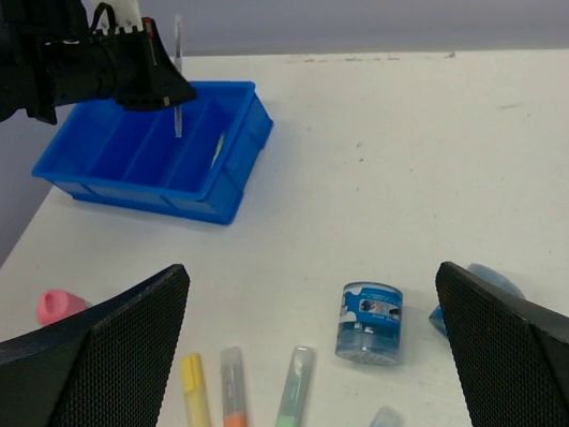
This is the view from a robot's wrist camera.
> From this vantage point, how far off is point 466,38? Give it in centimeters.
~61.4 centimetres
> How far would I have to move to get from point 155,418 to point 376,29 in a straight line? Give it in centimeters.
~68.0 centimetres
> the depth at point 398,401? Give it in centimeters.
~41.7 centimetres
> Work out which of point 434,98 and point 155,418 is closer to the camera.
Point 155,418
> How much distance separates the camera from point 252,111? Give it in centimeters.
~60.4 centimetres
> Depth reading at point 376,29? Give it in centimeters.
~67.1 centimetres
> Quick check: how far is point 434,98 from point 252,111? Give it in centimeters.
~25.8 centimetres
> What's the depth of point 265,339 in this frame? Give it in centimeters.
~50.1 centimetres
